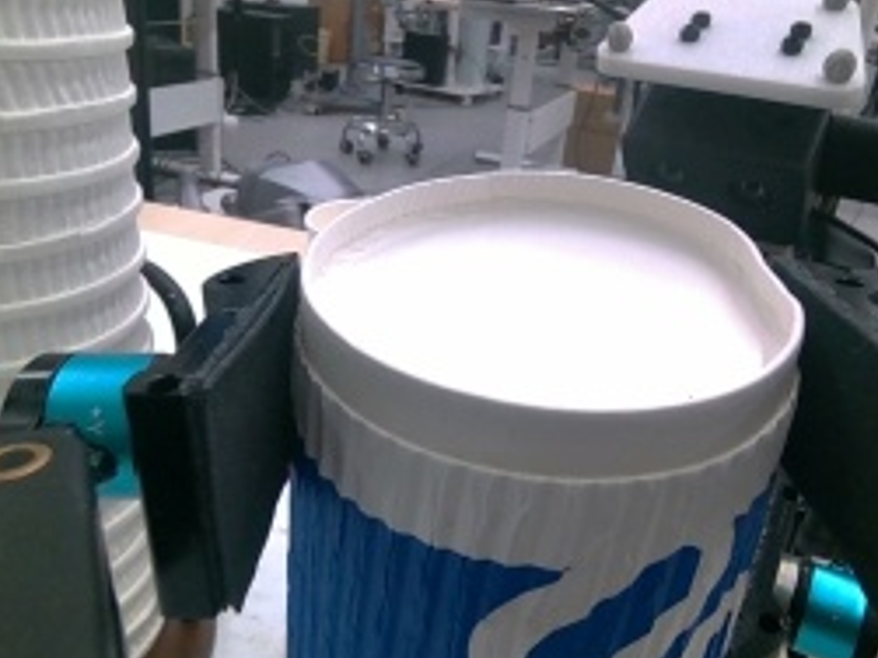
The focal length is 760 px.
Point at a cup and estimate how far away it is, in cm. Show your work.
Pixel: (543, 320)
Opposite edges: (299, 446), (781, 446)
Size in pixels = 781 - 299 = 482 px
Actual size ≈ 5.2 cm
Depth = focal length · actual size / size in pixels = 760 · 5.2 / 482 = 8.2 cm
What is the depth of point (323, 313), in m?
0.08
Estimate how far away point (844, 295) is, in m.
0.09
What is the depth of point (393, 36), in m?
4.25
